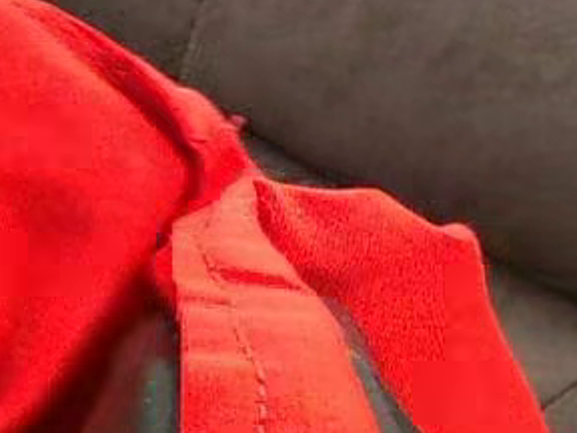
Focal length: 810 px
Query: Distance of pixel (x=63, y=221) from camera < 20cm? Answer yes or no.
Result: Yes.
Query: Can you tell if pixel (x=35, y=105) is more than 20cm away from the camera? Answer yes or no.
Result: No.
Query: For this image, is pixel (x=467, y=423) less than 20cm away from the camera? Answer yes or no.
Result: Yes.
Query: What distance is there between pixel (x=139, y=197) and pixel (x=467, y=423)?
Result: 5.4cm.
Query: please estimate depth for pixel (x=9, y=385)
Result: 7.9cm.
Query: What's the camera's distance to pixel (x=139, y=197)?
Result: 9.5cm.
Query: How far apart, point to point, are pixel (x=35, y=105) and pixel (x=63, y=221)?
Result: 1.4cm.
